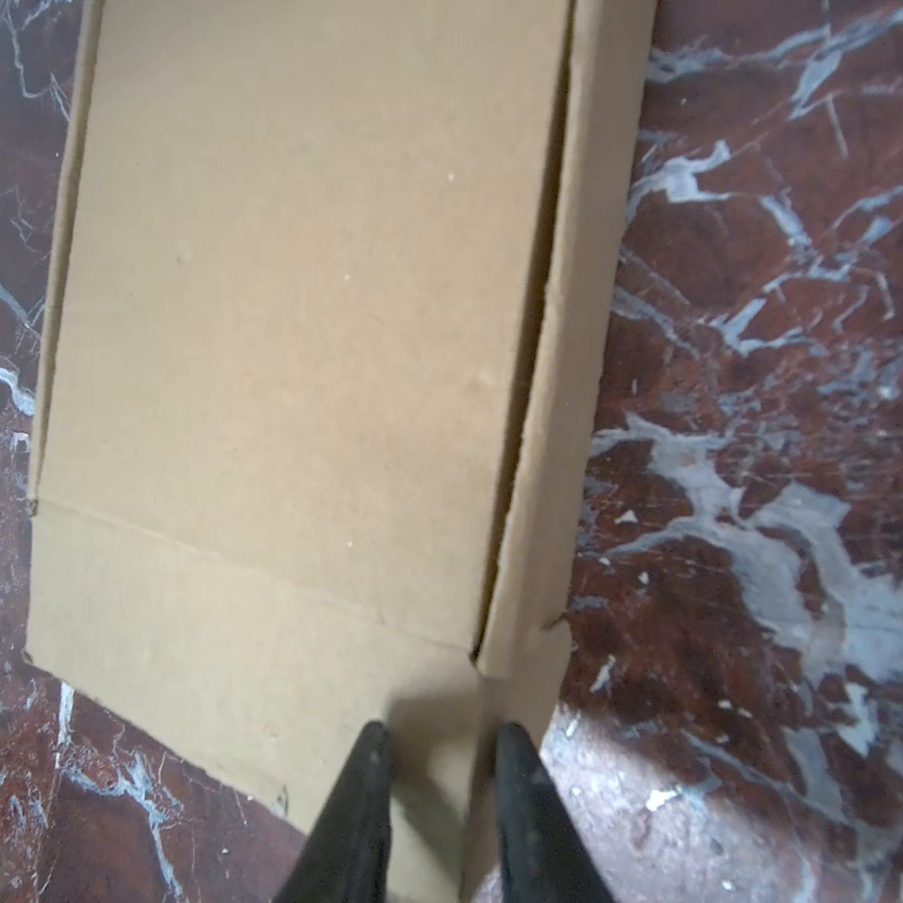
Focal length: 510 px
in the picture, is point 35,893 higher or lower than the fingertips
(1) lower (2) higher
1
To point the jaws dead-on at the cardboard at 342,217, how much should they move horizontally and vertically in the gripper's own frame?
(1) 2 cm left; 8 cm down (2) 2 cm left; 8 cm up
2
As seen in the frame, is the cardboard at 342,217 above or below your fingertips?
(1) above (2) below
1
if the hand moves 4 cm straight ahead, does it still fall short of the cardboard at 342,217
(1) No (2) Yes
2
